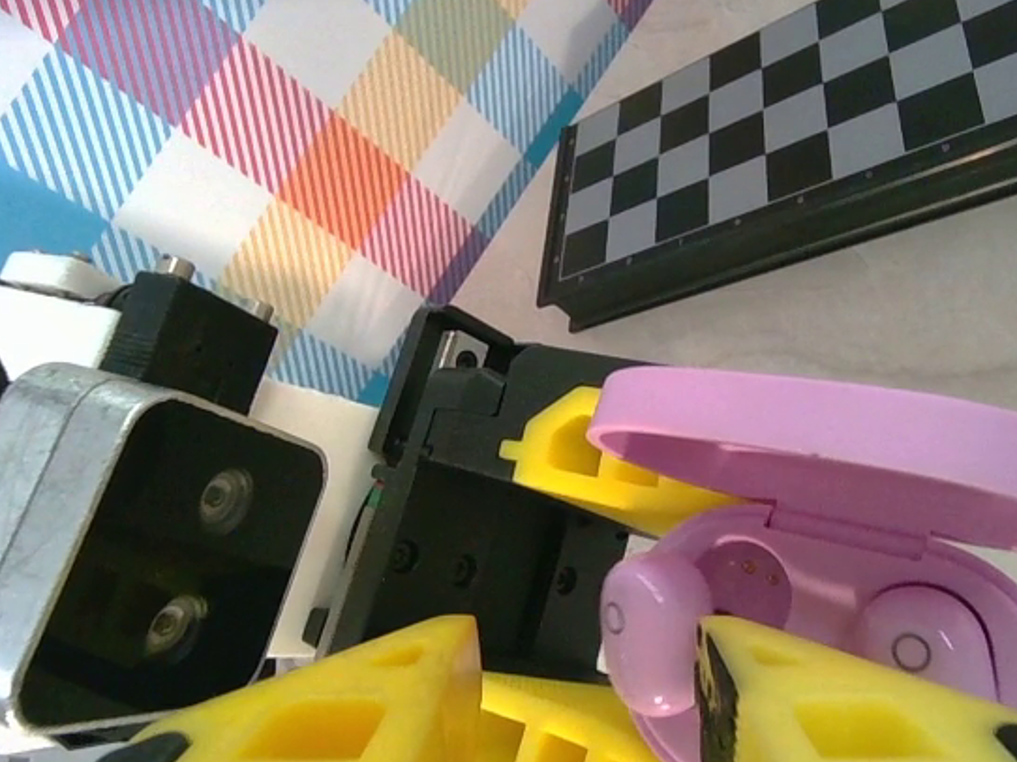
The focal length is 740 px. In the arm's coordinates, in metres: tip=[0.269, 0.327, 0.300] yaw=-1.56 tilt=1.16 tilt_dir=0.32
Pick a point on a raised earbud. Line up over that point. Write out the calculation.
Raised earbud: pixel (663, 616)
Where the gripper would land: (632, 671)
Gap right in the picture ~ 0.005 m
Gap up in the picture ~ 0.006 m
Picture right, in the arm's axes = (cos(yaw), sin(yaw)) = (cos(-1.56), sin(-1.56)) = (0.011, -1.000)
Picture up, in the arm's axes = (-sin(yaw), cos(yaw)) = (1.000, 0.011)
Move = gap right * picture right + gap up * picture up = 0.005 * (0.011, -1.000) + 0.006 * (1.000, 0.011) = (0.006, -0.005) m
Target = tip + move = (0.269, 0.327) + (0.006, -0.005) = (0.275, 0.322) m
Distance to move = sqrt(0.006**2 + (-0.005)**2) = 0.008 m
Lined up before moving (within 0.02 m)? 0.008 < 0.02, so yes
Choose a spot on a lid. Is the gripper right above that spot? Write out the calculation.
Lid: pixel (864, 458)
Where the gripper would land: (632, 671)
Gap right in the picture ~ 0.041 m
Gap up in the picture ~ 0.008 m
Picture right, in the arm's axes = (cos(yaw), sin(yaw)) = (cos(-1.56), sin(-1.56)) = (0.011, -1.000)
Picture up, in the arm's axes = (-sin(yaw), cos(yaw)) = (1.000, 0.011)
Move = gap right * picture right + gap up * picture up = 0.041 * (0.011, -1.000) + 0.008 * (1.000, 0.011) = (0.008, -0.041) m
Target = tip + move = (0.269, 0.327) + (0.008, -0.041) = (0.277, 0.286) m
Distance to move = sqrt(0.008**2 + (-0.041)**2) = 0.042 m
Lined up (within 0.02 m)? 0.042 >= 0.02, so no
